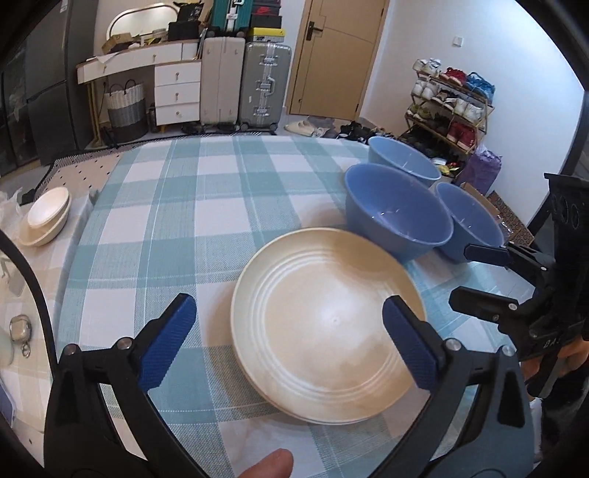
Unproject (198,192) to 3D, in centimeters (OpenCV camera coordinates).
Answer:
(-18.7, -7.6, 42.6)

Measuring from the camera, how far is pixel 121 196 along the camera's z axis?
379 mm

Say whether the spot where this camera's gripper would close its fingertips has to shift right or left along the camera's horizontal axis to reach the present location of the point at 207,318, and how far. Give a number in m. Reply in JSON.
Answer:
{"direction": "left", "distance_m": 0.104}

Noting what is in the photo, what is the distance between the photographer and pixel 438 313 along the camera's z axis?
0.308 metres

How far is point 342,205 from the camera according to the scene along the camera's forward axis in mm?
471

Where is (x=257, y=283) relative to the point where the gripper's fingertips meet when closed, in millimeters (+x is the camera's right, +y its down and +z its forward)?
(-40, 30, 137)

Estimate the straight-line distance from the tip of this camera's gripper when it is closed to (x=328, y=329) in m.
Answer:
0.165

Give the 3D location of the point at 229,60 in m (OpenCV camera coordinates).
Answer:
(-0.567, -1.578, 1.600)

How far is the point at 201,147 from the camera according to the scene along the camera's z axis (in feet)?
1.852

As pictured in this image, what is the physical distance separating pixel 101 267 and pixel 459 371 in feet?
1.365

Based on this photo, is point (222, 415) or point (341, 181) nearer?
point (222, 415)

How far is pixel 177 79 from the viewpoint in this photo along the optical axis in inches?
61.67

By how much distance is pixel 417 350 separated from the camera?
7.6 cm

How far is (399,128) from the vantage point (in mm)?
2506

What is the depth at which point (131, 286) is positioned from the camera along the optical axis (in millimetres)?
256

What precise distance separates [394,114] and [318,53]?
4.341 ft

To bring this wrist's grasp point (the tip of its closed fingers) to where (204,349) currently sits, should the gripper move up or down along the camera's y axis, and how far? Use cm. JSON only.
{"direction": "down", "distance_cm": 10.5}

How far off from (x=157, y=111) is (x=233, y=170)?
1.994m

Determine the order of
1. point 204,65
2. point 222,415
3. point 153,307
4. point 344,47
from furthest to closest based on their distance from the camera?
1. point 344,47
2. point 204,65
3. point 153,307
4. point 222,415

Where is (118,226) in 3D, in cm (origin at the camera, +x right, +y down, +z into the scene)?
(-31.2, -0.7, 32.2)

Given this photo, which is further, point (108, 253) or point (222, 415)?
point (108, 253)

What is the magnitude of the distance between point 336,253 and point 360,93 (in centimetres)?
350.7

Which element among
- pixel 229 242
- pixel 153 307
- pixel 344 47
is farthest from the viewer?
pixel 344 47

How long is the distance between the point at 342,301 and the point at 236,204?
0.260 m

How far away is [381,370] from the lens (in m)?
0.217

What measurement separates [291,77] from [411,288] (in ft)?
10.088

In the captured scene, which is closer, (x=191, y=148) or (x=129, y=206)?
(x=129, y=206)
